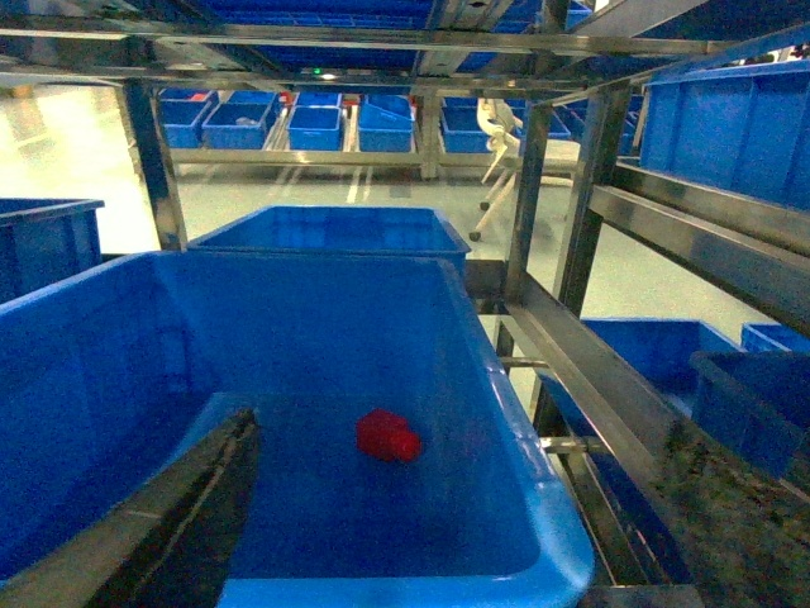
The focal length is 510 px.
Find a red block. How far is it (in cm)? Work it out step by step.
Position in the image: (386, 435)
Opposite edges: (355, 424), (420, 450)
Apparent span = √((420 − 355)² + (450 − 424)²) = 70 px
Real span ≈ 6.5 cm
Distance from the camera = focal length × real span / apparent span = 510 × 6.5 / 70 = 47.4 cm
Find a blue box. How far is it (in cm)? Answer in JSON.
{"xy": [558, 533], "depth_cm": 16.3}
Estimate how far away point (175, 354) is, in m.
0.55
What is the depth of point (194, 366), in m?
0.55
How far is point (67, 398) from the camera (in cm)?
39.4
